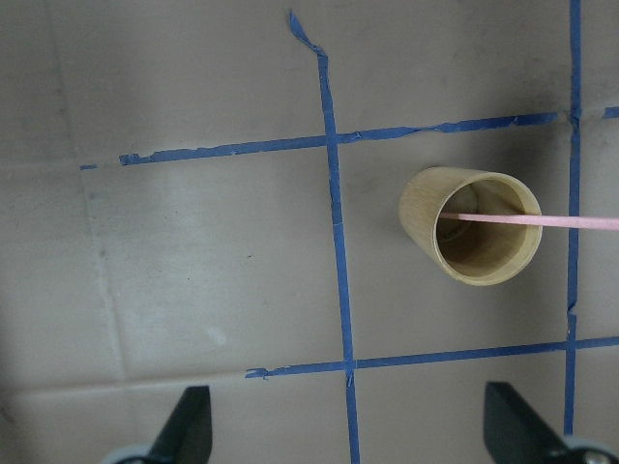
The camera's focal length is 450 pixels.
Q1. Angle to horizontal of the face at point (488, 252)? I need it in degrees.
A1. 89

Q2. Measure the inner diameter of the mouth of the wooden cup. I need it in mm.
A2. 75

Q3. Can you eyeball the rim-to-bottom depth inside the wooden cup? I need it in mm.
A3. 116

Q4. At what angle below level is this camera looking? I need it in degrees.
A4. 78

